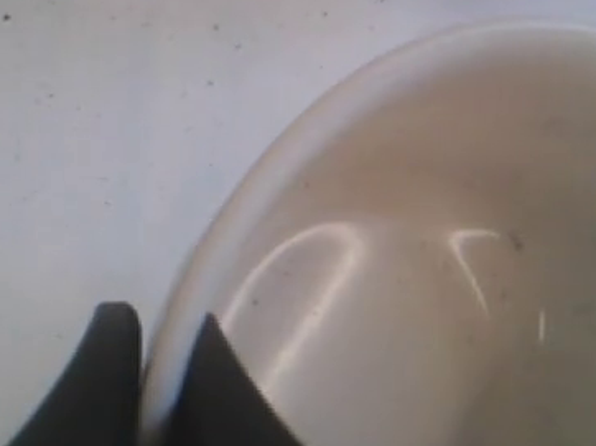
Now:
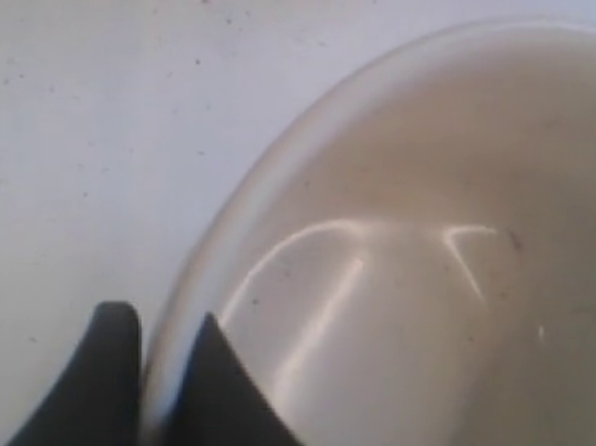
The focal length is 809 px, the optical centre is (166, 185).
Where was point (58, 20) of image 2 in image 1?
[85, 47]
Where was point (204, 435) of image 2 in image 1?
on the gripper
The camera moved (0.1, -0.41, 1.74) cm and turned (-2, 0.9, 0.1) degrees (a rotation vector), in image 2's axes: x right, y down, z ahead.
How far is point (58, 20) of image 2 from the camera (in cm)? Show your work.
In image 1: (85, 47)
Lens distortion: small
Corrected for the turn = (85, 47) rotated by (2, -0.9, -0.1) degrees = (71, 18)
Parallax in x = 71 - 58 = 13 px
Pixels from centre = 71 - 166 = -95 px
Depth = (focal length * move right - pixels from centre * move ahead) / parallax = (809 * 0.1 - (-95) * 1.74) / 13 = (80.9 - (-165.3)) / 13 = 246.2 / 13 = 18.9 cm
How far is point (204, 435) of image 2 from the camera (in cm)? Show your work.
In image 1: it moves with the camera, so can't triangulate
Estimated depth ~ 8.7 cm
